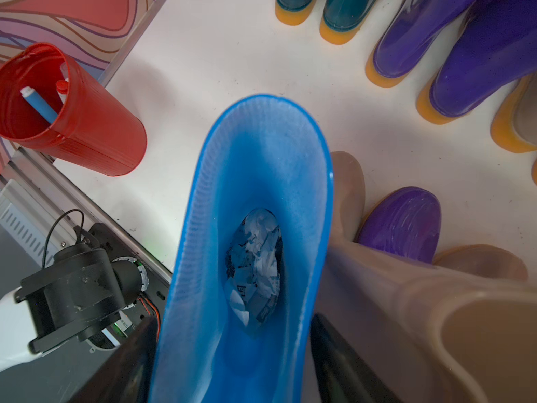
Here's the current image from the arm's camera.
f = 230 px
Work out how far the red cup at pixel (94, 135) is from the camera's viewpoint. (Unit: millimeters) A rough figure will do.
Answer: about 280 millimetres
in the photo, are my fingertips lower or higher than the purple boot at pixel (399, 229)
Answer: lower
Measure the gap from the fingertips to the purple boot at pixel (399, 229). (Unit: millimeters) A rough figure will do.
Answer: about 258 millimetres
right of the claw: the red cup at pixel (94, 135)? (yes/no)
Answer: no
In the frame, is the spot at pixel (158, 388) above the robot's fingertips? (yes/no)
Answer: no
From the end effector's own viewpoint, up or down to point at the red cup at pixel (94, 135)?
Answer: up
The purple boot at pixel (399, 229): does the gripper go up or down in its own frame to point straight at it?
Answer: down
